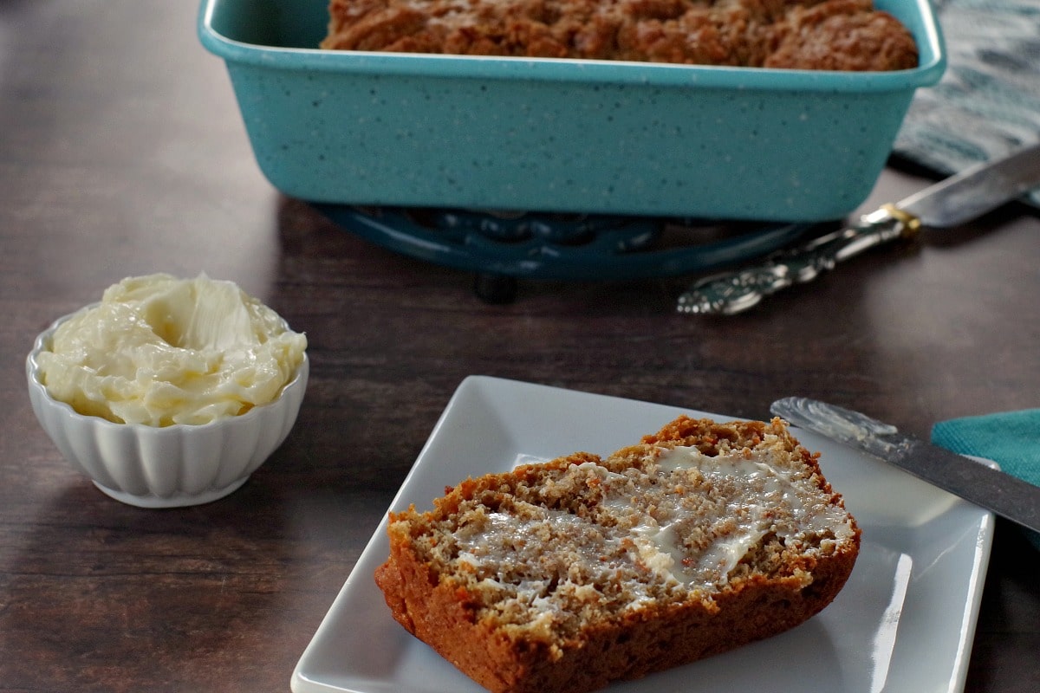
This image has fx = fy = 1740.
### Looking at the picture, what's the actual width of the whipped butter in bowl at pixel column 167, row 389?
7.3cm

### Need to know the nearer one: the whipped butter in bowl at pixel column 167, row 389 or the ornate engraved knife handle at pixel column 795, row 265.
The whipped butter in bowl

